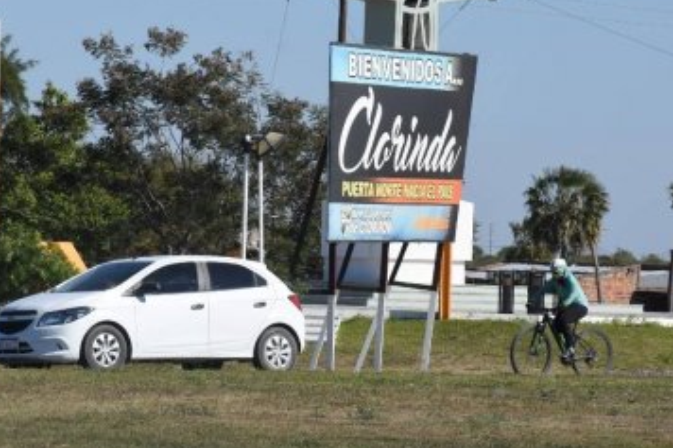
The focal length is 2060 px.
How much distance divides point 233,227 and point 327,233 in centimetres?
3659

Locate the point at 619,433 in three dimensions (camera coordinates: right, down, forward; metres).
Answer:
(2.32, 1.72, 16.95)

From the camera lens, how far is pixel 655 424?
58.5 ft

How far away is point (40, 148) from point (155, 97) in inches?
259

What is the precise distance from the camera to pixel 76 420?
17.3 metres

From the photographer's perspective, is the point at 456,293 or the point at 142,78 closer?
the point at 456,293

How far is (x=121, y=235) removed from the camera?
6410cm

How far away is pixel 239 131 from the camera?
2429 inches

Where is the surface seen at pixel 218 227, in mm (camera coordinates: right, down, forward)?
(-3590, 115, 62493)

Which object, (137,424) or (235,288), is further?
(235,288)

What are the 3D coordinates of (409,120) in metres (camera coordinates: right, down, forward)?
(0.94, -1.34, 26.53)

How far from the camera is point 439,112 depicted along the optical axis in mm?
26848

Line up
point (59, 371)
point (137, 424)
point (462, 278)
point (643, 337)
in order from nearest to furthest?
point (137, 424), point (59, 371), point (643, 337), point (462, 278)

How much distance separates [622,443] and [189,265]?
9.96 m

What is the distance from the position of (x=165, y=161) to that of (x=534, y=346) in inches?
1474

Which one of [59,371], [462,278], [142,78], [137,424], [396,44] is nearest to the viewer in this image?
[137,424]

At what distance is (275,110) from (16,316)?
130 ft

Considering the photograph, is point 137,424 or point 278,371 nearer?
point 137,424

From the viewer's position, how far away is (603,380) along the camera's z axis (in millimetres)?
23386

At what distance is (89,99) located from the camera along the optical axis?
62451 mm

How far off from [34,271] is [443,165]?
461 inches

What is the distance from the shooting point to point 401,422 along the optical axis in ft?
58.2

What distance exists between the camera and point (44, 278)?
36.5 metres
